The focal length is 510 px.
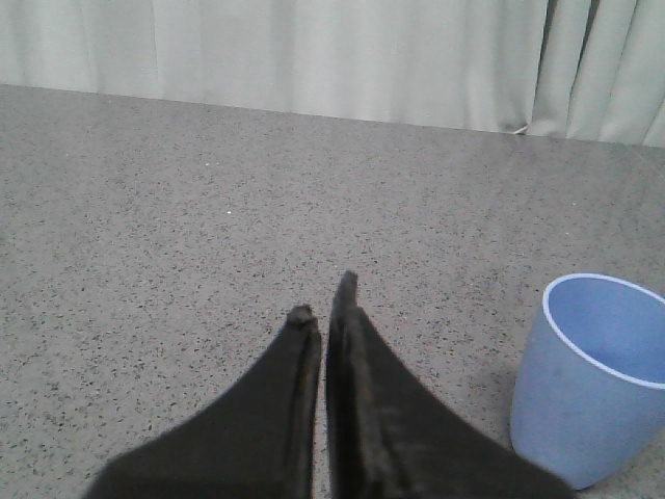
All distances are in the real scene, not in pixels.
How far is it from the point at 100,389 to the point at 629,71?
2.415ft

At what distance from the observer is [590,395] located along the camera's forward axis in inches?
9.38

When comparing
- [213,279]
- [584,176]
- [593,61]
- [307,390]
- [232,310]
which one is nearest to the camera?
[307,390]

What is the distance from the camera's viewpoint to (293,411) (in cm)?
7.0

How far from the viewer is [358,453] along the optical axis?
70 millimetres

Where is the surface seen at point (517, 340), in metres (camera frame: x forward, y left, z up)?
(0.387, -0.140, -0.086)

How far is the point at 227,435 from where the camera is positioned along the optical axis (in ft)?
0.203

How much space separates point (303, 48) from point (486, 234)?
0.360 m

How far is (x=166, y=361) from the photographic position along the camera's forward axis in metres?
0.339

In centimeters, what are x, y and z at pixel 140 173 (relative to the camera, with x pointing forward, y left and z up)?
(54.4, 20.5, 5.7)

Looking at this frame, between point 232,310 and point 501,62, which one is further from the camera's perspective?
point 501,62

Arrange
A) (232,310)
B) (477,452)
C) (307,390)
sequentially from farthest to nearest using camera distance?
1. (232,310)
2. (307,390)
3. (477,452)

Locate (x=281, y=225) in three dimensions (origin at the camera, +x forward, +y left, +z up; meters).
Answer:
(0.487, 0.050, 0.001)

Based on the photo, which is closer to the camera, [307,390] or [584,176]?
[307,390]

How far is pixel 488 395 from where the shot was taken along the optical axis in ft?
1.120

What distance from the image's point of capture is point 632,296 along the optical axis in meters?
0.282

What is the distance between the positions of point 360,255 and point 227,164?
21.1cm

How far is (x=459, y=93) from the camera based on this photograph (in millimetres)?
720

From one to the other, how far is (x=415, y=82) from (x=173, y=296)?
470 millimetres

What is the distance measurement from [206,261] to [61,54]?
0.451 m

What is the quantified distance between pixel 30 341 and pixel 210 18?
0.464 m

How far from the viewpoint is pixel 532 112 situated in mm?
731

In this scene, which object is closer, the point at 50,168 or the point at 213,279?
the point at 213,279
